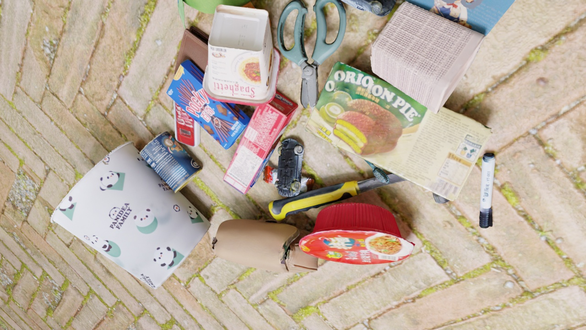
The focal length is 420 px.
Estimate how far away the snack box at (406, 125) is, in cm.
61.8
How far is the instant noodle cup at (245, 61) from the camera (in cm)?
63.6
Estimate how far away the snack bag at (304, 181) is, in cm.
80.0
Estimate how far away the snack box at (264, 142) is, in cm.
77.1
